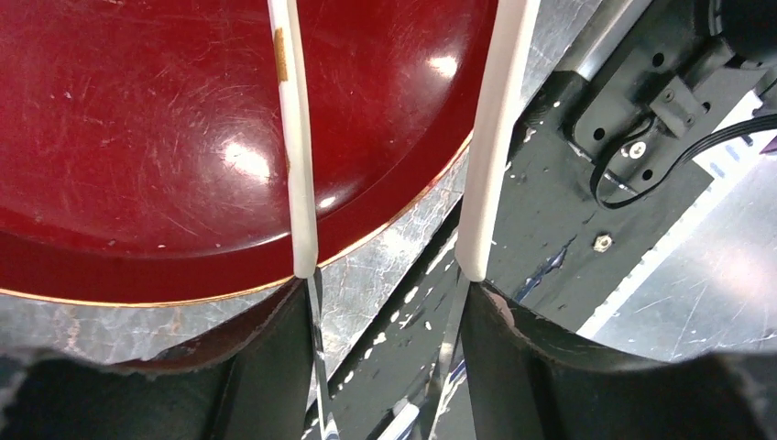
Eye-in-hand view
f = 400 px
[request] Is the fingertip distance to the red plate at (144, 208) shorter than 5 centimeters? Answer yes or no.
[reply] No
